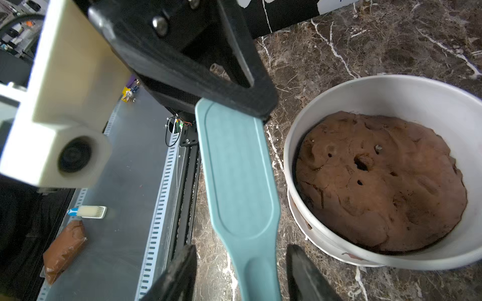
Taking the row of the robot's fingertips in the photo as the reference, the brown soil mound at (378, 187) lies above it.
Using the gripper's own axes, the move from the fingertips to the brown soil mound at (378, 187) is 17 cm right, 4 cm down and 11 cm forward.
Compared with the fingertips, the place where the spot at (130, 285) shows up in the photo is lower.
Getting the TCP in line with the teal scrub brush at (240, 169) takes 0 cm right and 5 cm up.
